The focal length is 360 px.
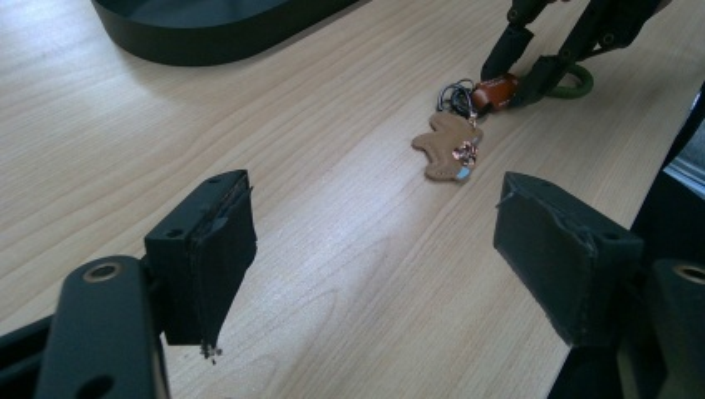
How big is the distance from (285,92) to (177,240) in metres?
0.20

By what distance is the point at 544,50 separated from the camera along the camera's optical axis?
0.994 ft

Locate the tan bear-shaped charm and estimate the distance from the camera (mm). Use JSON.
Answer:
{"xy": [448, 147], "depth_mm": 231}

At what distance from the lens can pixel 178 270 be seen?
0.07 m

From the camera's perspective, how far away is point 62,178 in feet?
0.64

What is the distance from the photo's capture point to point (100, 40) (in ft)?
0.85

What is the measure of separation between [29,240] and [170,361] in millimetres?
98

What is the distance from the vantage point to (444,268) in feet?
0.61

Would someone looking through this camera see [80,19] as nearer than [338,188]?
No

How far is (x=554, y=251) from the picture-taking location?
8.1 cm

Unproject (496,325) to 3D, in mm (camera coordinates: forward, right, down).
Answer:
(173, 69, 60)

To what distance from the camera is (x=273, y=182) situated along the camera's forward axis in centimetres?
20.7

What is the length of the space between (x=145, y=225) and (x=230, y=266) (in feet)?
0.40

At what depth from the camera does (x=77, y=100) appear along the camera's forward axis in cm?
22.8

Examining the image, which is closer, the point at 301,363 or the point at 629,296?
the point at 629,296

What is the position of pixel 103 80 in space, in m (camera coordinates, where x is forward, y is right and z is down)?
(0.239, -0.166, -0.080)

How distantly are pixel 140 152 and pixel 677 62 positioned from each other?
1.407 feet

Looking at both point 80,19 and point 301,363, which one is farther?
point 80,19
